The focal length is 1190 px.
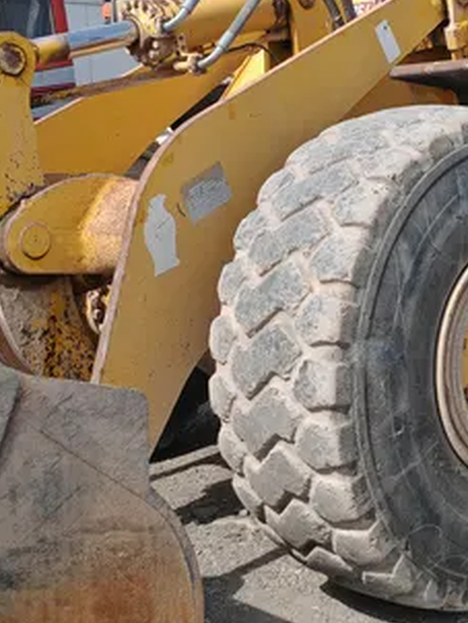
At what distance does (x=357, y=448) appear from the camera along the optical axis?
2.93 m

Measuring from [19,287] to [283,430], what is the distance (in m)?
0.87

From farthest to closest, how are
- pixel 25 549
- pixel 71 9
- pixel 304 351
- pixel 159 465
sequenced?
1. pixel 71 9
2. pixel 159 465
3. pixel 304 351
4. pixel 25 549

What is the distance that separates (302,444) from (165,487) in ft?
5.45

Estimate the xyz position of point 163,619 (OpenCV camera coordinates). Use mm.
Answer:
(-135, 604, 2480)

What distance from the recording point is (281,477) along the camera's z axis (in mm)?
3023

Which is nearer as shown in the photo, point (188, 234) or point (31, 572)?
point (31, 572)

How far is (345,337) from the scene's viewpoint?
2.91 m

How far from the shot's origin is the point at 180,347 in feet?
10.6

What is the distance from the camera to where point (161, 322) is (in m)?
3.16

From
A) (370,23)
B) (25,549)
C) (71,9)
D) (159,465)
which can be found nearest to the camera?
(25,549)

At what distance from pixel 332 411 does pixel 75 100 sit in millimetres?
1553

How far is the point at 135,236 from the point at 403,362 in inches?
29.5

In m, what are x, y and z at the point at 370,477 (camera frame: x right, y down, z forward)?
(0.33, 0.40, 2.96)

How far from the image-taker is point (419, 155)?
123 inches

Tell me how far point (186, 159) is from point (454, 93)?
1.49 m

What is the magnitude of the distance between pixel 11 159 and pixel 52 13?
589 cm

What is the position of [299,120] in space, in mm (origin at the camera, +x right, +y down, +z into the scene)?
(193, -560, 3471)

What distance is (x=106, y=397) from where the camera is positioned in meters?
2.40

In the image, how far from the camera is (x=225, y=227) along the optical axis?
129 inches

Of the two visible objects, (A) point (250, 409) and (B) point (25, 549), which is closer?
(B) point (25, 549)

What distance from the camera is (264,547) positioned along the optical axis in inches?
152
